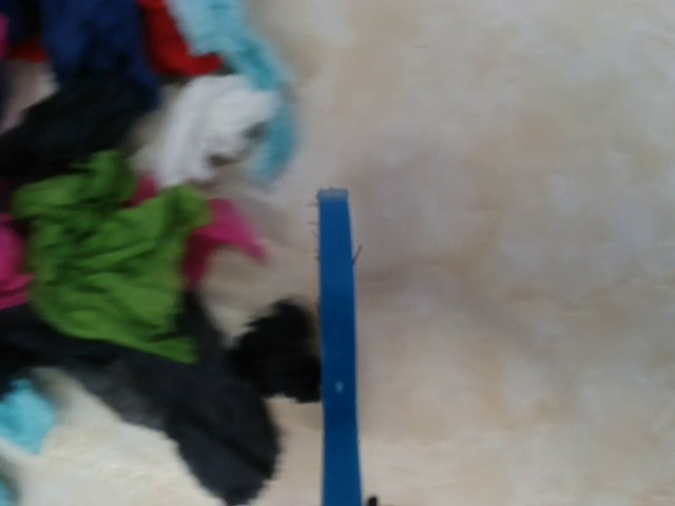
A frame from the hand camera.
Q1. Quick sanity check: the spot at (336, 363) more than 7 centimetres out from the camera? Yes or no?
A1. Yes.

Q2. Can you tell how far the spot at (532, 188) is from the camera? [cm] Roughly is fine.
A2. 23

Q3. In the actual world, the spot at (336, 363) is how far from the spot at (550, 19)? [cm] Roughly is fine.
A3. 21

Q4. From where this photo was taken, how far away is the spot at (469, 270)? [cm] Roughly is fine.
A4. 22

